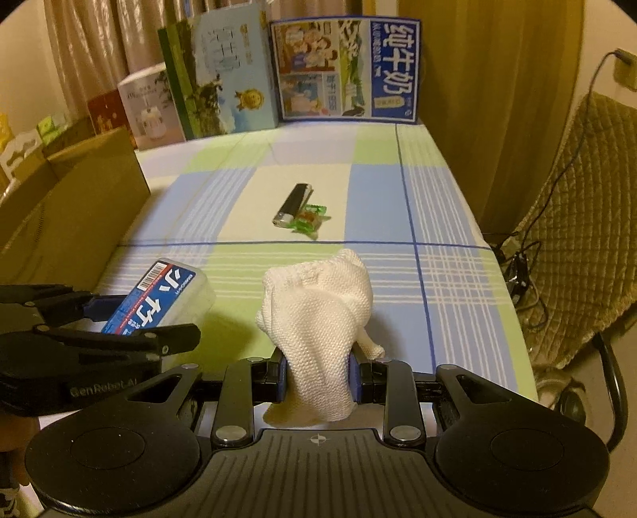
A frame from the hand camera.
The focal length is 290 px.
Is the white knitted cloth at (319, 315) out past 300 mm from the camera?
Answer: no
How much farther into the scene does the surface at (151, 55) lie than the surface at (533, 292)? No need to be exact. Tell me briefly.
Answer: 448 mm behind.
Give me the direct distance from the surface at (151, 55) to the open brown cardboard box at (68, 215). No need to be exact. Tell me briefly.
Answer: Around 1506 mm.
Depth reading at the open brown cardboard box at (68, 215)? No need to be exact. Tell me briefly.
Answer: Roughly 247 mm from the viewpoint.
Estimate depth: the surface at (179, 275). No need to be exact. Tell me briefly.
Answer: Close to 195 mm.
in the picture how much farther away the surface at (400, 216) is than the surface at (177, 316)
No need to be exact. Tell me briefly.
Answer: Just about 160 mm.
